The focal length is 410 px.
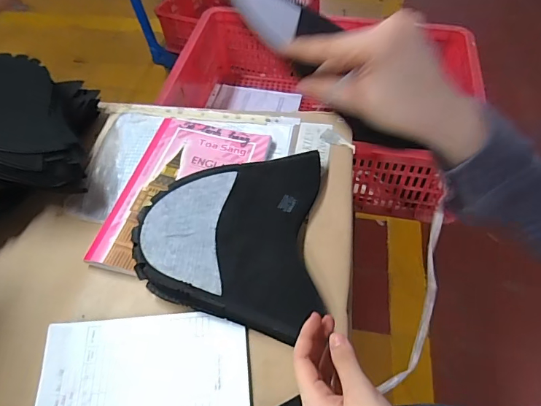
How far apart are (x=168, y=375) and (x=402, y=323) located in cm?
89.5

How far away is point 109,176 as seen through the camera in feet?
1.877

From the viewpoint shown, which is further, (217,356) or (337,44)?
(217,356)

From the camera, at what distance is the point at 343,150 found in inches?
23.17

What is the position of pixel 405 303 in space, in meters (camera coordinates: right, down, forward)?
(0.382, 0.285, 1.170)

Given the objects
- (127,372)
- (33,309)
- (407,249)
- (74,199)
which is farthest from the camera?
(407,249)

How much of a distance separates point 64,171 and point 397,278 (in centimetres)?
96.3

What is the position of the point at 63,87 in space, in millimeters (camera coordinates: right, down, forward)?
(-299, -167, 594)

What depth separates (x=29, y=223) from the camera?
0.534m

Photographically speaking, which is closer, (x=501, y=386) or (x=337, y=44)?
(x=337, y=44)

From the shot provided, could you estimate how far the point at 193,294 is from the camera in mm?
438

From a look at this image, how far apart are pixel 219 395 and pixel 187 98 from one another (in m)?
0.830

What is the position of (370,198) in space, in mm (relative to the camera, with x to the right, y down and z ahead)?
(193, -9, 799)

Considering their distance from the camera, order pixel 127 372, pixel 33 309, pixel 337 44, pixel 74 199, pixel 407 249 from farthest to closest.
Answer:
pixel 407 249, pixel 74 199, pixel 33 309, pixel 127 372, pixel 337 44

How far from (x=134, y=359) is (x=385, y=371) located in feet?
2.869

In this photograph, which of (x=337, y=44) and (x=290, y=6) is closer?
(x=337, y=44)

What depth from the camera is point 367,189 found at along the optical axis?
78.7cm

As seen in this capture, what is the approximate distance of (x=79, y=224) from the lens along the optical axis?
0.533 m

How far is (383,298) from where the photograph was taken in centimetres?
118.9

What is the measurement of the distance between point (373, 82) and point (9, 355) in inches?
18.10

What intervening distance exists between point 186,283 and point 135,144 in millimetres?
264

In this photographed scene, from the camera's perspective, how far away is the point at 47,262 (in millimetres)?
494

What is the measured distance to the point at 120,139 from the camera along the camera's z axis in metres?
0.612
